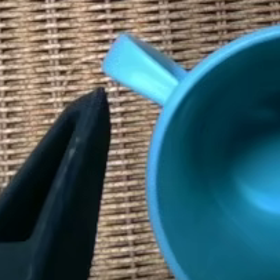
<question>depth of the surface at x=239, y=8
[A] 24 in
[B] 15 in
[C] 6 in
[D] 9 in</question>
<answer>[D]</answer>
<question>Work out how far the surface at x=137, y=148 is from the camera's viewpoint.
[A] 9 in
[B] 31 in
[C] 17 in</question>
<answer>[A]</answer>
<question>What's the depth of the surface at x=25, y=51 in this frame?
[A] 5 in
[B] 18 in
[C] 9 in
[D] 2 in</question>
<answer>[C]</answer>
<question>Work out how far the surface at x=25, y=17 is from the camera's viewpoint.
[A] 9 in
[B] 15 in</question>
<answer>[A]</answer>
<question>i need the depth for the surface at x=18, y=105
[A] 9 in
[B] 14 in</question>
<answer>[A]</answer>
<question>how far the surface at x=239, y=8 from the surface at x=32, y=128
[A] 8 in
[B] 5 in
[C] 2 in
[D] 3 in</question>
<answer>[B]</answer>
